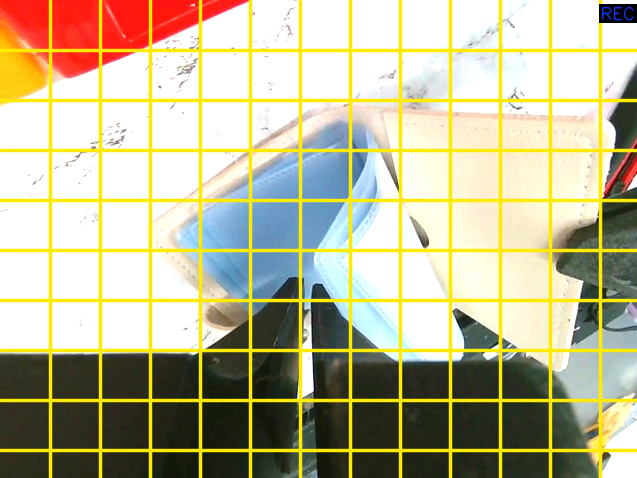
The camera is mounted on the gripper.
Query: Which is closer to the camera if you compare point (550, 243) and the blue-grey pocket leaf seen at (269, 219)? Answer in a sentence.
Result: Point (550, 243) and the blue-grey pocket leaf seen at (269, 219) differ in depth, and the closer of them is point (550, 243).
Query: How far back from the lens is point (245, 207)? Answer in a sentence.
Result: The camera is separated from point (245, 207) by 0.144 metres.
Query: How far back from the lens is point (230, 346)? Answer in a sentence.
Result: Measured from the camera, point (230, 346) is 0.084 metres away.
